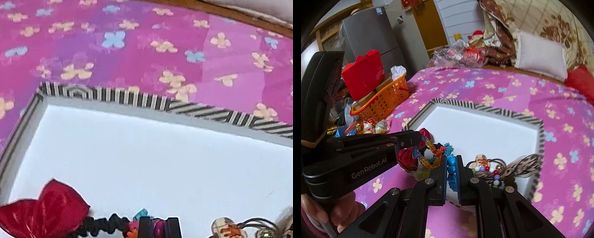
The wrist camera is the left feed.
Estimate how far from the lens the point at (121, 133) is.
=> 29.2 centimetres
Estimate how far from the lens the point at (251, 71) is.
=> 41.1 centimetres
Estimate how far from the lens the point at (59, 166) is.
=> 25.6 centimetres
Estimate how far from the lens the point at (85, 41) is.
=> 43.3 centimetres
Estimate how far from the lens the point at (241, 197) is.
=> 25.4 centimetres
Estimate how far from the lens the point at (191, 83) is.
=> 35.7 centimetres
